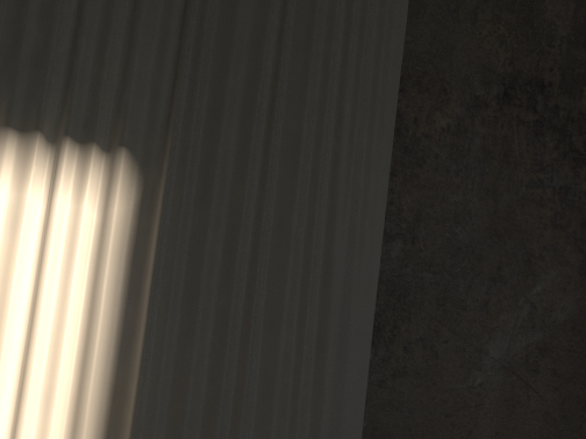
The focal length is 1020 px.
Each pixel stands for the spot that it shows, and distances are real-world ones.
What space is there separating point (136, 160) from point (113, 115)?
37cm

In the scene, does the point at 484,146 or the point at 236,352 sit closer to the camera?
the point at 236,352

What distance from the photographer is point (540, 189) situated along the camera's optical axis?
813 cm

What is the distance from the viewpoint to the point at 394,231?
773 cm

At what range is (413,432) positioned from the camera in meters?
7.27

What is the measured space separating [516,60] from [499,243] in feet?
4.87

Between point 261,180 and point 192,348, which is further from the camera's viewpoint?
point 261,180

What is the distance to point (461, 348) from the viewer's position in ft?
24.8

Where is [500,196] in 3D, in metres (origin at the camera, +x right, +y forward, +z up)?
(1.57, 8.03, 0.15)

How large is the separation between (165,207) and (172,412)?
4.66ft

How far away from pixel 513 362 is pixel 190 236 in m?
2.56

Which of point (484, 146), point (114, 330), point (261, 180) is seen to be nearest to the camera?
point (114, 330)

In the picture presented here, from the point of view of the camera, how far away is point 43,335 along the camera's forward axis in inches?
264

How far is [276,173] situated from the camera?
7527 millimetres

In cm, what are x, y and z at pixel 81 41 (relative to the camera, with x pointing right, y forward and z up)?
(-147, 743, 122)

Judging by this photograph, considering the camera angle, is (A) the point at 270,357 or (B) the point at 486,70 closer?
(A) the point at 270,357

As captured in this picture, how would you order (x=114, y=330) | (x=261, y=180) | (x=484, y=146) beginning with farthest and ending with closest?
(x=484, y=146) → (x=261, y=180) → (x=114, y=330)

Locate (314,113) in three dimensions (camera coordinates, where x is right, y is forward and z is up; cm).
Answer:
(15, 771, 75)

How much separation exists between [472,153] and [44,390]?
3.69 meters

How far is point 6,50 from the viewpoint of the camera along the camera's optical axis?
7334 mm

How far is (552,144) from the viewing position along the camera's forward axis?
8269 millimetres

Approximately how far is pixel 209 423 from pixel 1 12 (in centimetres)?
321

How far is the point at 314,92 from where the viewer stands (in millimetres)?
7756
